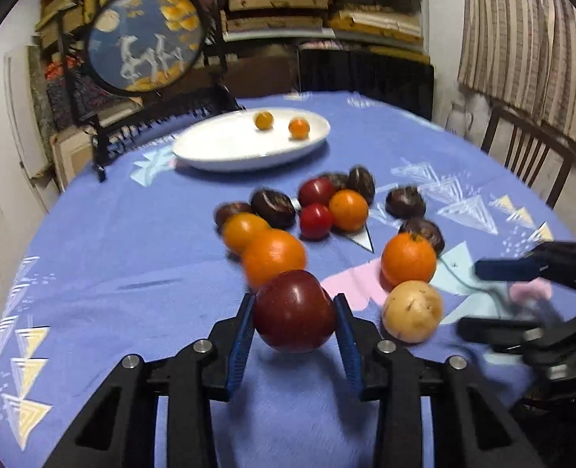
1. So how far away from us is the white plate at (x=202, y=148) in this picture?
It's 38.4 centimeters away.
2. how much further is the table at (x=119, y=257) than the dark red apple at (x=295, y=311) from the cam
Around 11.3 centimeters deeper.
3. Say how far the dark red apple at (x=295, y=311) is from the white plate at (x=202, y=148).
Best guess: 36.9 centimeters.
